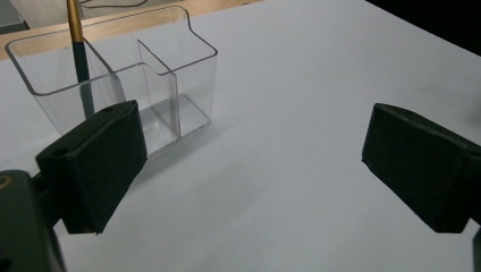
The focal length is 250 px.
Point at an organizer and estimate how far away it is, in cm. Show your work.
Pixel: (162, 83)
Edge pixels: (41, 107), (214, 68)
Size in the image = √((214 - 41)² + (107 - 68)²) = 177 px
True size ≈ 12.1 cm
Distance = focal length × true size / size in the image = 250 × 12.1 / 177 = 17.1 cm
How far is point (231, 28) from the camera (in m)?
0.403
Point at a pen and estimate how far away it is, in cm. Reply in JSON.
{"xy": [84, 71], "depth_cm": 17.7}
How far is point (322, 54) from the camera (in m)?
0.388
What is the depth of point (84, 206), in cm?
6.2
